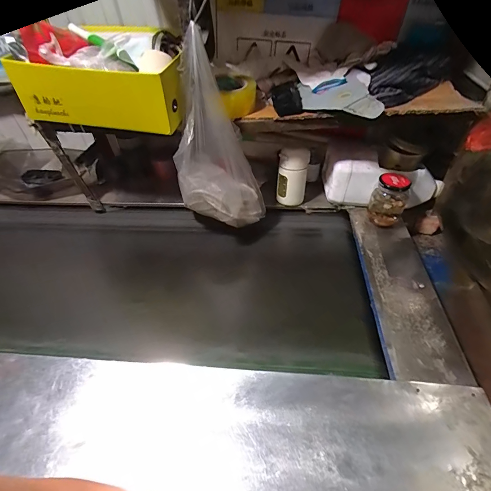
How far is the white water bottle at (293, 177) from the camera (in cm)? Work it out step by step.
Endpoints: (295, 148), (290, 207)
Actual span ≈ 15.6 cm
Apparent span = √((295 − 290)² + (207 − 148)²) = 59 px
Focal length ≈ 330 px
Depth = focal length × actual span ÷ apparent span = 330 × 15.6 ÷ 59 = 87.3 cm
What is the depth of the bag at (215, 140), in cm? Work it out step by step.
Endpoints: (188, 27), (260, 219)
Actual span ≈ 43.6 cm
Apparent span = √((260 − 188)² + (219 − 27)²) = 205 px
Depth = focal length × actual span ÷ apparent span = 330 × 43.6 ÷ 205 = 70.2 cm
